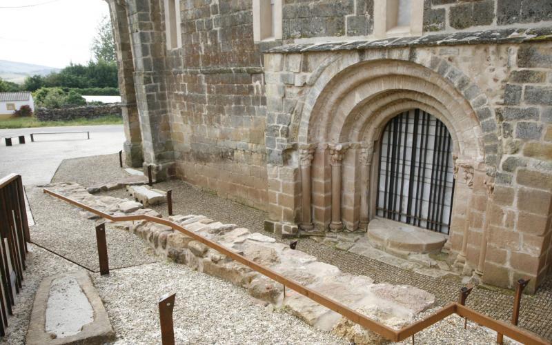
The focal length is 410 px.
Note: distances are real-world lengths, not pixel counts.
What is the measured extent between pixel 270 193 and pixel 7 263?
5047 millimetres

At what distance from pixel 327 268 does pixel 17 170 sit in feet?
41.2

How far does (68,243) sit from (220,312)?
335cm

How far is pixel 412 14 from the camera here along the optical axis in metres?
5.88

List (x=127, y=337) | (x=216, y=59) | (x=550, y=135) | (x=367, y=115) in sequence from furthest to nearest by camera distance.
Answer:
(x=216, y=59) → (x=367, y=115) → (x=550, y=135) → (x=127, y=337)

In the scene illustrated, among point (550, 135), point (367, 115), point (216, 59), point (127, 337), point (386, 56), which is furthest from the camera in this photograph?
point (216, 59)

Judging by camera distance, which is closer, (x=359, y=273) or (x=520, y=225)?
(x=520, y=225)

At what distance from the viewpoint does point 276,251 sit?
5078 mm

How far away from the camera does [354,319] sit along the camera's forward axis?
10.0ft

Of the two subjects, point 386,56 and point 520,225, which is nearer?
point 520,225

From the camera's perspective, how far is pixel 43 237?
21.0 feet

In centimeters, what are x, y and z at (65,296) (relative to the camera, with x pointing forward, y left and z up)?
(400, 205, -120)

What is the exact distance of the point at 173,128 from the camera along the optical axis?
12695mm

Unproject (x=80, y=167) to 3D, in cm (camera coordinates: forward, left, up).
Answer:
(1454, 691, 18)

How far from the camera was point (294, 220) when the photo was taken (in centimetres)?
800

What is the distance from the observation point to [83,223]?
7180 mm

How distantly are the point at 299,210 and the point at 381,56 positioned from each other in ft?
10.9

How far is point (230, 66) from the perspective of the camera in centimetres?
970

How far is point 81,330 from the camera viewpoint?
338cm

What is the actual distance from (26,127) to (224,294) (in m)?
27.3

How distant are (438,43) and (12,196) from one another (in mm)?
5493

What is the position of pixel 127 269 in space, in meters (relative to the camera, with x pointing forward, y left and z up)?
(5.03, 1.81, -1.18)

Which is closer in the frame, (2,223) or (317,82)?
(2,223)
